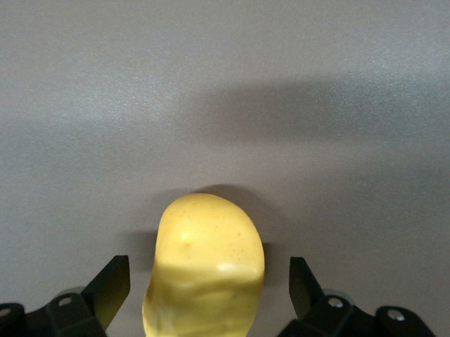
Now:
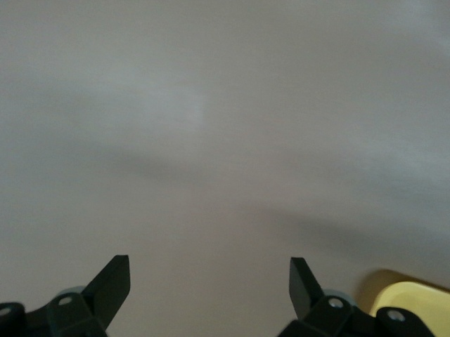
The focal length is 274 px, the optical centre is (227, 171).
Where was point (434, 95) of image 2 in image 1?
out of view
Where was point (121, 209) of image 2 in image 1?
[74, 274]
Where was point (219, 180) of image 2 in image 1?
[291, 107]
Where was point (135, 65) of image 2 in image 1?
out of view
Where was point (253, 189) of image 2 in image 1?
[390, 96]
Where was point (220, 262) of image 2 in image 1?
hidden
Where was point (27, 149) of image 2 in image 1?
out of view
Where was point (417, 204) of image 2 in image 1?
out of view
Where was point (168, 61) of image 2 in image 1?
out of view
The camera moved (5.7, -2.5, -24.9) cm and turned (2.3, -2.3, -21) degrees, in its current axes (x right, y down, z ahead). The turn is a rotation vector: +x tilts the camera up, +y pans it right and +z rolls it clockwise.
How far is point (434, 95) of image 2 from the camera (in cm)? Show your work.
In image 1: out of view, so can't triangulate
Estimated depth ≈ 33.0 cm
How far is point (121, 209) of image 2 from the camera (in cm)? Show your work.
In image 1: (74, 274)
Lens distortion: small
With the camera's turn undone = (74, 274) rotated by (-2.3, 2.3, 21) degrees = (58, 224)
Shift in x = 58 - 121 = -63 px
Pixels from centre = 58 - 227 = -169 px
Depth = (focal length × move right - pixels from centre × move ahead) / shift = (274 × 5.7 - (-169) × (-24.9)) / (-63) = (1561.8 - 4208.1) / (-63) = -2646.3 / (-63) = 42.0 cm
